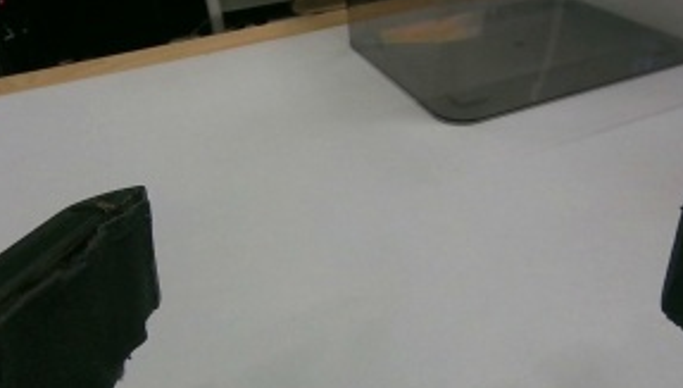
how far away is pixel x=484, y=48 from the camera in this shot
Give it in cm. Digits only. 27.5
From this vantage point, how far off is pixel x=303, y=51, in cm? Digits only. 40.8
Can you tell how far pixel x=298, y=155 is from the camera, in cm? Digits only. 28.8
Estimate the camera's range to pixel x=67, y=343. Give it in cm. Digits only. 6.7
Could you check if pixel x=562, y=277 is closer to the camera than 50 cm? yes
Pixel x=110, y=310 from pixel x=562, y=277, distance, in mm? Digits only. 178
